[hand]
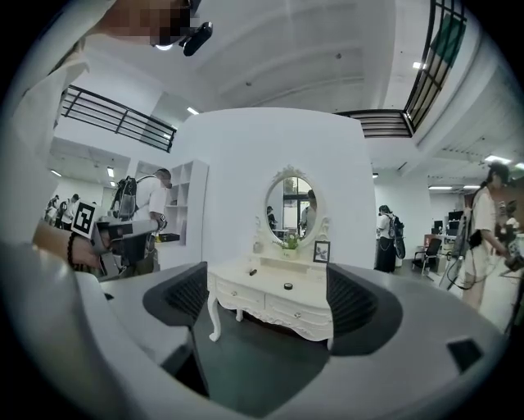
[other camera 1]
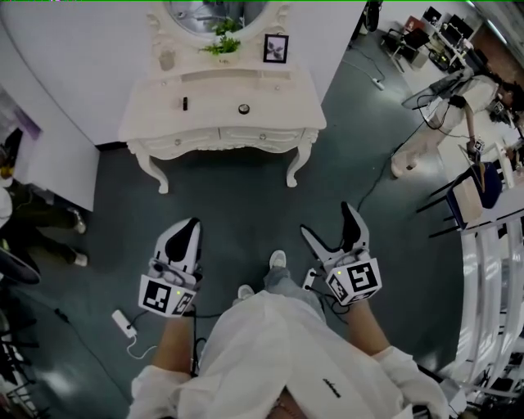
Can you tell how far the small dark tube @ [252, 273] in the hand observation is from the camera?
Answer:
About 32.3 inches.
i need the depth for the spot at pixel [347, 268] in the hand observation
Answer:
About 2.6 inches.
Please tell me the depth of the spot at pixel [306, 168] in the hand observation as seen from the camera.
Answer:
About 40.0 inches.
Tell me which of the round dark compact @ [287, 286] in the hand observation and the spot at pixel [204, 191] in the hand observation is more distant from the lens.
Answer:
The spot at pixel [204, 191] in the hand observation.
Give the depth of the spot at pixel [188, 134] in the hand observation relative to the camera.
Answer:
About 94.8 inches.
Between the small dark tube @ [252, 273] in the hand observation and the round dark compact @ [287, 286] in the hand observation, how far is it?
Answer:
About 11.4 inches.
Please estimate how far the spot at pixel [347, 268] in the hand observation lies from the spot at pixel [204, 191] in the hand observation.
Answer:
About 75.3 inches.
